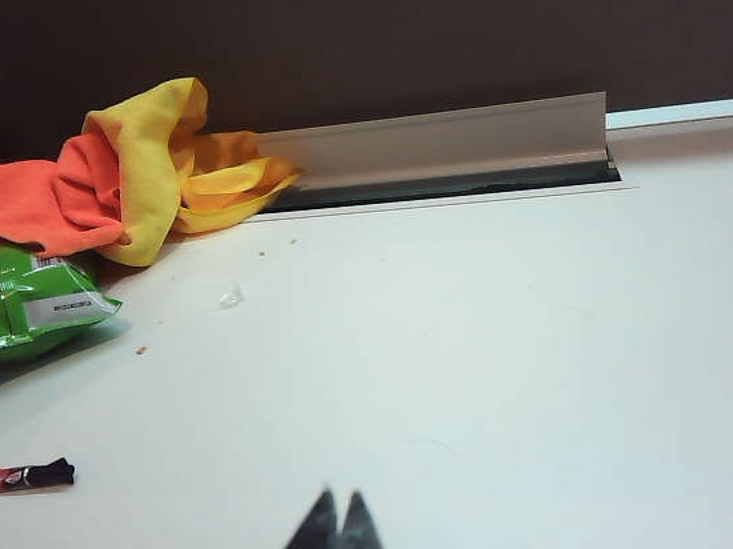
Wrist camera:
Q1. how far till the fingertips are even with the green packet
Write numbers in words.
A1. Eleven inches.

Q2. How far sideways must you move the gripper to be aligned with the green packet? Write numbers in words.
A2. Ten inches to the left.

